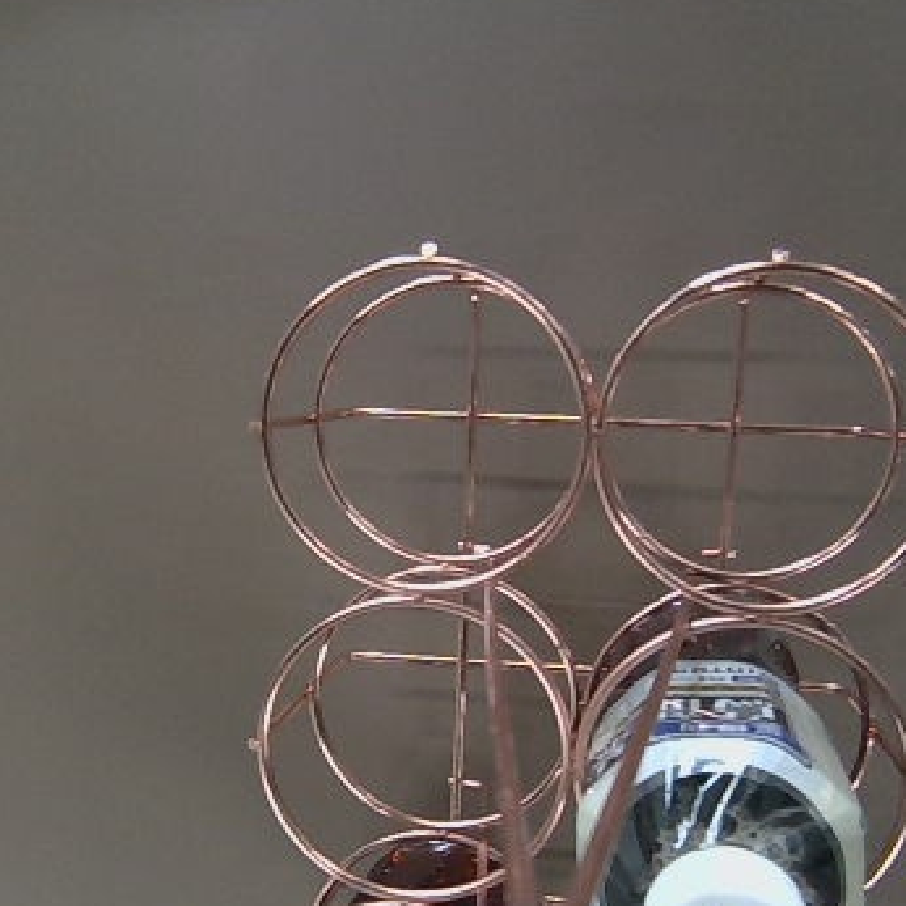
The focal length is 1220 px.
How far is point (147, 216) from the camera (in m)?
0.464
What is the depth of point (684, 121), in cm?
43.2
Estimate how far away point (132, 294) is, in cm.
46.8
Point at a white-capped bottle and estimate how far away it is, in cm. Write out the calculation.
Position in the image: (731, 891)
Opposite edges: (630, 803), (862, 865)
Apparent span = sqrt((862 - 630)**2 + (865 - 803)**2) = 240 px
True span ~ 4.9 cm
Distance from the camera = focal length * true span / apparent span = 1220 * 4.9 / 240 = 24.9 cm
